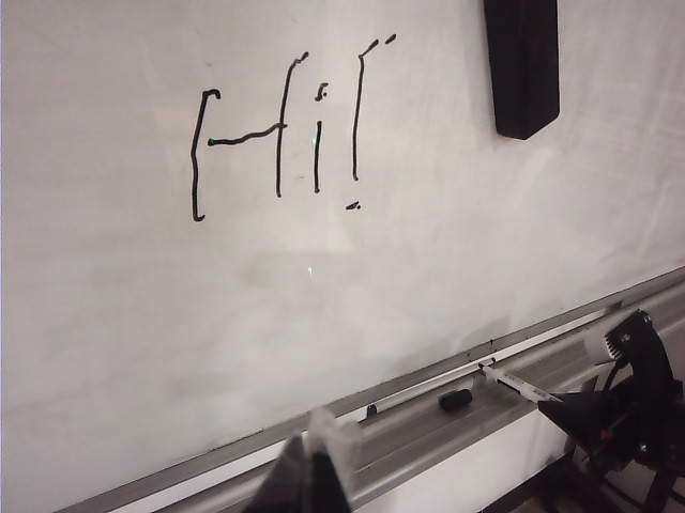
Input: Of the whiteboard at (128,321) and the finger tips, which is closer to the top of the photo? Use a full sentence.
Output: The whiteboard at (128,321) is closer to the top edge than the finger tips.
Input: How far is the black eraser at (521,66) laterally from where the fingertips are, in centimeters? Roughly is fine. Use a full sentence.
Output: Measured left/right from the fingertips, the black eraser at (521,66) sits 13 cm right.
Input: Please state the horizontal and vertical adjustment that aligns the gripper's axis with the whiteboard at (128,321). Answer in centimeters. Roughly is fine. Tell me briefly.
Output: Shift 13 cm left and 9 cm down.
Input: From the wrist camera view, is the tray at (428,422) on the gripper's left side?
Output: nope
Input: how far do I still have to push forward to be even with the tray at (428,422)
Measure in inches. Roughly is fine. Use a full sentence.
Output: For the fingertips to be even with the tray at (428,422), the arm must advance 11 in.
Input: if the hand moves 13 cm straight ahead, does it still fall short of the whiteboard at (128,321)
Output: yep
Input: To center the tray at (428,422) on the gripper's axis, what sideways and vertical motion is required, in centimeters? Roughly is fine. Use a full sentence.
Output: It's 8 cm right and 29 cm down in the gripper's frame.
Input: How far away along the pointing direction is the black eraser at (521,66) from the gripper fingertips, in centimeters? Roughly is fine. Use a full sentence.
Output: Measured along the approach axis, the fingertips are short of the black eraser at (521,66) by 33 cm.
